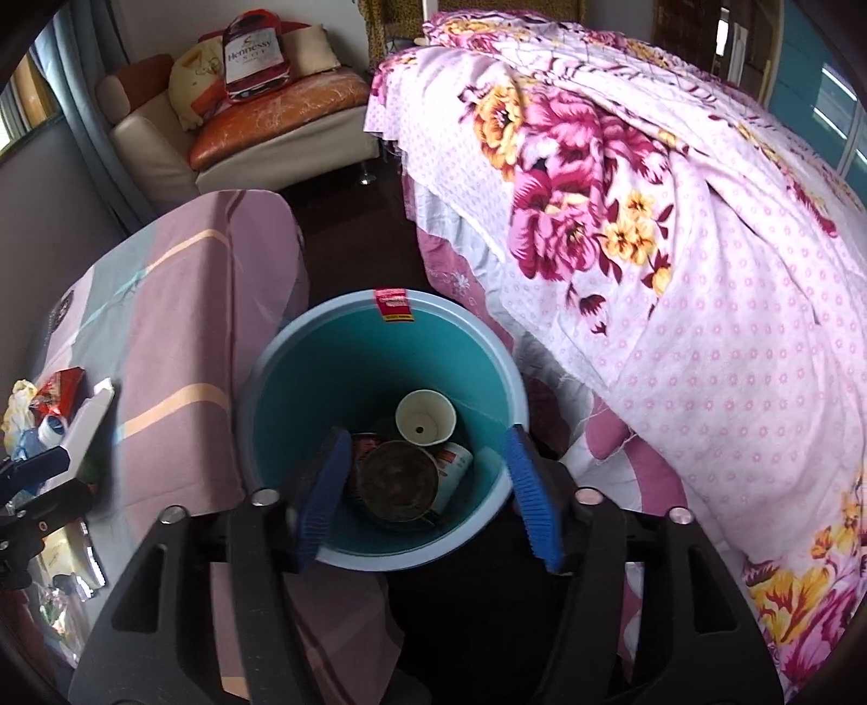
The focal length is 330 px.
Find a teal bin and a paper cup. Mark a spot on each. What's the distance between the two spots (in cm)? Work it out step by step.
Teal bin: pixel (379, 347), depth ≈ 35.1 cm
Paper cup: pixel (425, 418), depth ≈ 41.5 cm
Difference across the image ≈ 10.1 cm
Depth difference = 41.5 - 35.1 = 6.4 cm
Distance = sqrt(difference across the image^2 + depth difference^2) = sqrt(10.1^2 + 6.4^2) = 12.0 cm
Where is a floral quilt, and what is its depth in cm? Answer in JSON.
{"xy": [677, 244], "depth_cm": 15.7}
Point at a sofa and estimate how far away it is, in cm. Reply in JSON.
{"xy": [259, 130], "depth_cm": 78.1}
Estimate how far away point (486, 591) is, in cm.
34.1
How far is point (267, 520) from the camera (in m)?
0.063
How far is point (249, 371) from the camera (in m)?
0.288
